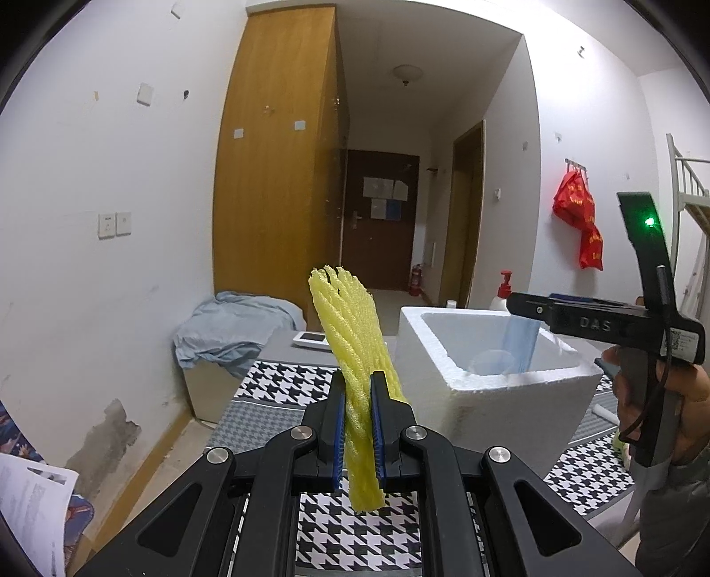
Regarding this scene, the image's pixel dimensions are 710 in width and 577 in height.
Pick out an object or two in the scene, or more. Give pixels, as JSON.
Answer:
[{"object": "yellow foam net", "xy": [349, 351]}]

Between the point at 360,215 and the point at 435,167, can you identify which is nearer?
the point at 435,167

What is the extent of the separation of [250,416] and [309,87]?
1.60 m

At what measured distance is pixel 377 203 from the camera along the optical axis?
3742mm

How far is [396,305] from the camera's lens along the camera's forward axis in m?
3.39

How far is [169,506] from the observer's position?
0.04 meters

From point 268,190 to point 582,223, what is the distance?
72.17 inches

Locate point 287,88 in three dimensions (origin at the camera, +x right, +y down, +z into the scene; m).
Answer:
(-0.394, -1.244, 1.128)

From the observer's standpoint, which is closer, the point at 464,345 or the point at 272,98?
the point at 464,345

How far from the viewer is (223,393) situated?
1.11m

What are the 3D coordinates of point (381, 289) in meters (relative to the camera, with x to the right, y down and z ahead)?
(0.367, -0.301, 4.139)

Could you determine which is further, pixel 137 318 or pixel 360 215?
pixel 360 215

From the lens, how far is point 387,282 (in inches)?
161.69

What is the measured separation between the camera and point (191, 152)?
3.295ft

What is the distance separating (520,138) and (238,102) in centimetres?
177.4

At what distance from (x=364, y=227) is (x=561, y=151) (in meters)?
2.99

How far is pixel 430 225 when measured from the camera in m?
3.55

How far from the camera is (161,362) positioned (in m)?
0.99
